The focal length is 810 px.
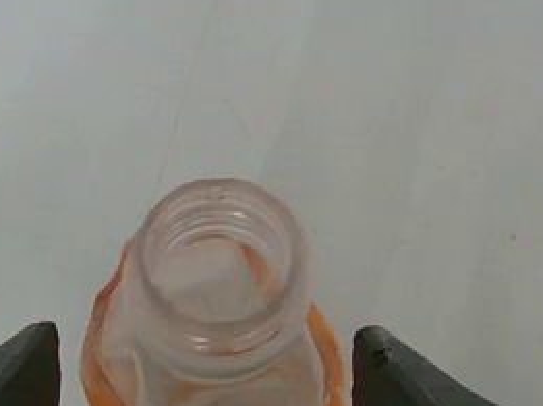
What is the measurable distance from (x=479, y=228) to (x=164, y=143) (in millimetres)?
145

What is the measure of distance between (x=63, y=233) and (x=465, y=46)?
20.5 centimetres

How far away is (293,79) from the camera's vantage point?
1.267 ft

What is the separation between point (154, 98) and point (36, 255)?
93 mm

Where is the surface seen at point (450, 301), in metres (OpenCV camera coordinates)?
(0.074, 0.041, 0.342)

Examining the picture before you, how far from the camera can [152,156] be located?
37.1cm

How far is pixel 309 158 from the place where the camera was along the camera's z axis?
14.55 inches

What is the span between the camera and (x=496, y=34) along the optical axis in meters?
0.395

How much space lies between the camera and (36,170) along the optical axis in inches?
14.55

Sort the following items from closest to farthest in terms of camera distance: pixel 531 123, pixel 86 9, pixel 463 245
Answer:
pixel 463 245, pixel 531 123, pixel 86 9

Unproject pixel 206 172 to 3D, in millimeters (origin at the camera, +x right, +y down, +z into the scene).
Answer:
(-30, -13, 367)

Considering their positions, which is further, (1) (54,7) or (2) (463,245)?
(1) (54,7)

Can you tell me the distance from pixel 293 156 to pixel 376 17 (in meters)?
0.084

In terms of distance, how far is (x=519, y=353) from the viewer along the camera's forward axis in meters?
0.333

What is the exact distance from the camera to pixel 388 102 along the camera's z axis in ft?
1.248

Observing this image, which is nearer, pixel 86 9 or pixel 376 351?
pixel 376 351

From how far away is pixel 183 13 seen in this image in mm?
403

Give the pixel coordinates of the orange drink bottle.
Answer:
(212, 270)
